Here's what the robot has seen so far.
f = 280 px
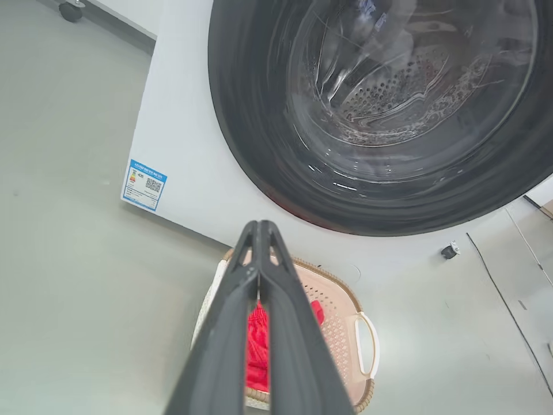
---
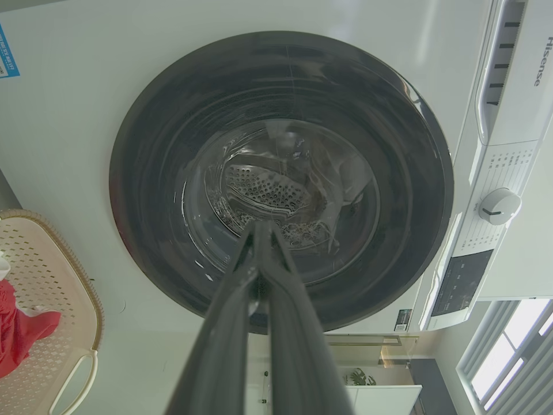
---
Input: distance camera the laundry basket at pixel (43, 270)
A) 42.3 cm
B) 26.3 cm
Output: A
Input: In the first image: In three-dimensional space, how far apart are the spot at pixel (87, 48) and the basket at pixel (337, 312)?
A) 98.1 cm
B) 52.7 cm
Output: A
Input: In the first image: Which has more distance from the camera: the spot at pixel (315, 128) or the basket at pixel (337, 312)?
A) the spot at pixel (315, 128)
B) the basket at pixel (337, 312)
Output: B
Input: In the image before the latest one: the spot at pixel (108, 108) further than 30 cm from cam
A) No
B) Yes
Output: B
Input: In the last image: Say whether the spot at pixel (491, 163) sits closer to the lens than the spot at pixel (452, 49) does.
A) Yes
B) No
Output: B
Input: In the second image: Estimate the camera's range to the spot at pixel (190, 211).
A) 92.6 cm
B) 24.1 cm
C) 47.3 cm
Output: C
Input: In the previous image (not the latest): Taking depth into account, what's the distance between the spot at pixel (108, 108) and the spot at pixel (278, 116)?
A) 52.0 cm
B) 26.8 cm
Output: A
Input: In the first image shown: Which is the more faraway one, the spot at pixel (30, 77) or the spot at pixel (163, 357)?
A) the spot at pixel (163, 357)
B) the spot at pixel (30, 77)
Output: B
